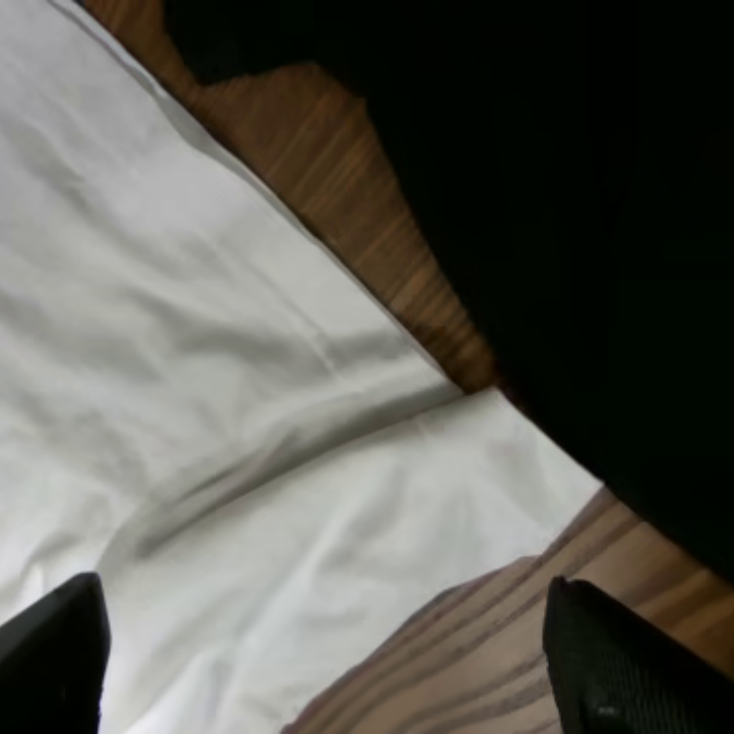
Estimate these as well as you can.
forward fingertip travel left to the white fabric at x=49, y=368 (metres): 0.163
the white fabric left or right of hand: left
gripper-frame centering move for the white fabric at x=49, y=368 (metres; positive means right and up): [-0.116, -0.038]
